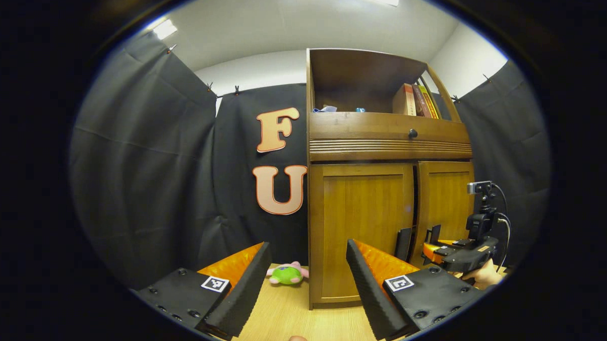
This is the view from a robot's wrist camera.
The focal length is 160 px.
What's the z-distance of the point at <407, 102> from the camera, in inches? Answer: 21.8
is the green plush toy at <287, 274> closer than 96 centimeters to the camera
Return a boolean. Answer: true
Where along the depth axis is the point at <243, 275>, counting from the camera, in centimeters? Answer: 8.2
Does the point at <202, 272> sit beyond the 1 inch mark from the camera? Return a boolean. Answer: true
